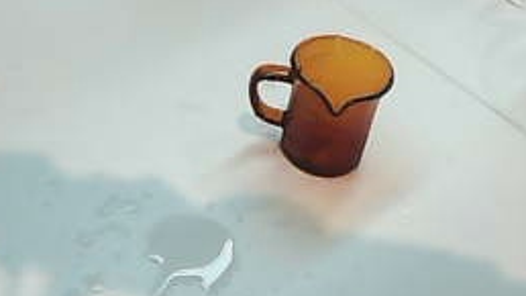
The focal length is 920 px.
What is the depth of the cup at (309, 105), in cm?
52.2
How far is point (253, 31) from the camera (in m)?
0.618
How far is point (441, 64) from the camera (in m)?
0.629
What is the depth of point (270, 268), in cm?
48.3
